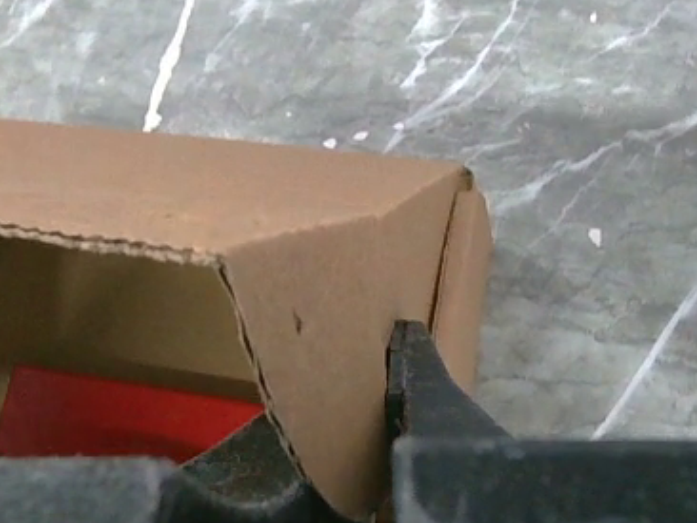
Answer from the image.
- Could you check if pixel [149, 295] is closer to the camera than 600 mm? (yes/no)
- Yes
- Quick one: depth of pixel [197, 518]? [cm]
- 3.6 cm
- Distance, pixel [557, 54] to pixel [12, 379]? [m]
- 0.211 m
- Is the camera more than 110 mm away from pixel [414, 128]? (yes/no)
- Yes
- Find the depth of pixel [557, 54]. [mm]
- 242 mm
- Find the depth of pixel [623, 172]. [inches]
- 9.0 in
